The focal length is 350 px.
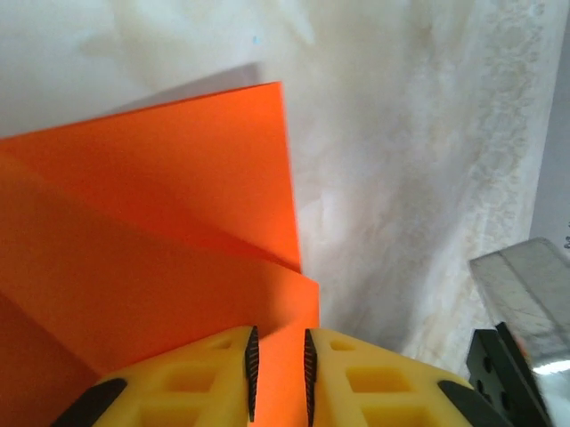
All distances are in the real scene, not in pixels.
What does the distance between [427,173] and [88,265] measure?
0.535 feet

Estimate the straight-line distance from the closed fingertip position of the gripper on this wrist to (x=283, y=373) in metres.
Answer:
0.027

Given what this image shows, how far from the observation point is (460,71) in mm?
189

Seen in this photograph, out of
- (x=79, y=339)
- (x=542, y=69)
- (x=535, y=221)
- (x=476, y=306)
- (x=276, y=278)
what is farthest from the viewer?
(x=535, y=221)

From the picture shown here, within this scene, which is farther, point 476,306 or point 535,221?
point 535,221

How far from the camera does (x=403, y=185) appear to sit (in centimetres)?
16.3

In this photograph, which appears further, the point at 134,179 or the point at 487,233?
the point at 487,233

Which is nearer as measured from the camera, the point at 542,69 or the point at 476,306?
the point at 476,306

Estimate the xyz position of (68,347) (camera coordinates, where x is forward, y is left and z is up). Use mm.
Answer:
(66, 40, -25)

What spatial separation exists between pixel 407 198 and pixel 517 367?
0.081 metres

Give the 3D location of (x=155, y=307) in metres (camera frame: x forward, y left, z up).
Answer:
(0.077, 0.027, -0.020)

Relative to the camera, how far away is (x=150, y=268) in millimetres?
75

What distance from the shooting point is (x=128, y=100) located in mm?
67

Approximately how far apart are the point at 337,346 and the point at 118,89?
70mm

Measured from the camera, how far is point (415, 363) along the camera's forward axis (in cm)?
7.0

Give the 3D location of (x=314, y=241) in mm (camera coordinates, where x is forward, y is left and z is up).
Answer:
(120, -12, -9)

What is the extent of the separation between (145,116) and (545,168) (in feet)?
2.011

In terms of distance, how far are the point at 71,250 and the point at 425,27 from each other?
16.0 cm

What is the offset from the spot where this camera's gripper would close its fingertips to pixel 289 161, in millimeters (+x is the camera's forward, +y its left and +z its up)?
(5, -2, 50)

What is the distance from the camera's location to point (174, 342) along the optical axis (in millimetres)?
82

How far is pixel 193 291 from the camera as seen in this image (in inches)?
3.30

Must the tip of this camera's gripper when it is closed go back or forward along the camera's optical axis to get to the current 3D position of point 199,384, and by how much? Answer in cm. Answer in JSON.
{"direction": "back", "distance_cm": 2.2}

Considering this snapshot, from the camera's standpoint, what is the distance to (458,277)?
0.259 m

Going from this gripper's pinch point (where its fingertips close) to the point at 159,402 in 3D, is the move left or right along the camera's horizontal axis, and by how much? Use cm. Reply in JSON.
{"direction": "left", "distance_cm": 2.1}

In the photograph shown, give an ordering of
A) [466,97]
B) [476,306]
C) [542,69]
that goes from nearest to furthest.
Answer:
[466,97], [476,306], [542,69]

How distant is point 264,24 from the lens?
8.8 centimetres
